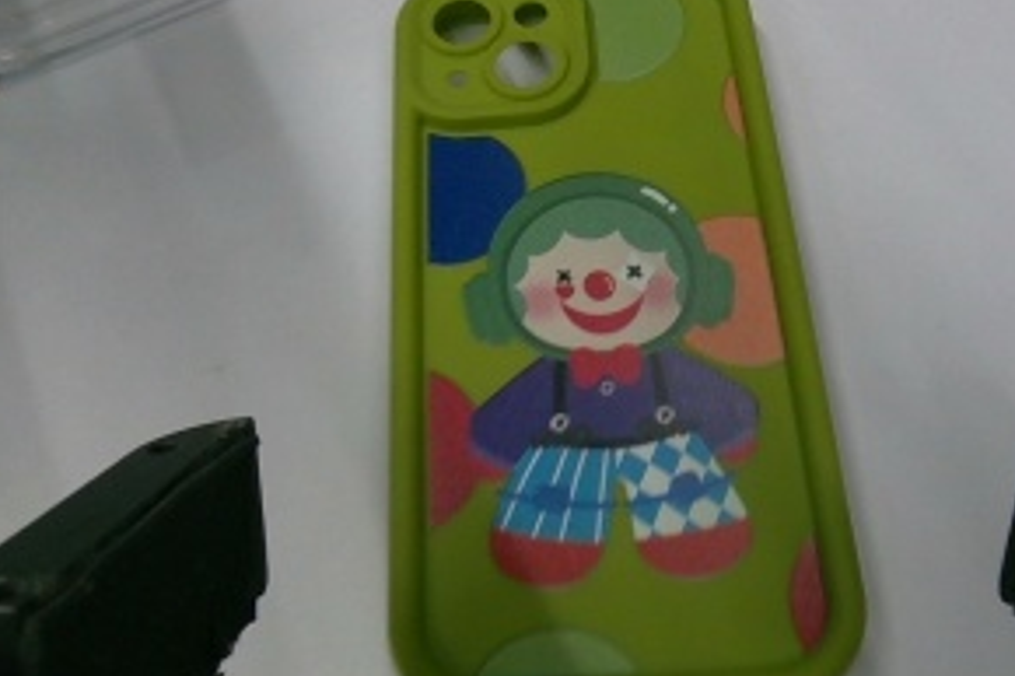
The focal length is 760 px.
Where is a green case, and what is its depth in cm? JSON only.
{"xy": [624, 572], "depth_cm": 12.2}
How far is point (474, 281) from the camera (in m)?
0.141
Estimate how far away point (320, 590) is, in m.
0.134
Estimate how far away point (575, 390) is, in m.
0.133
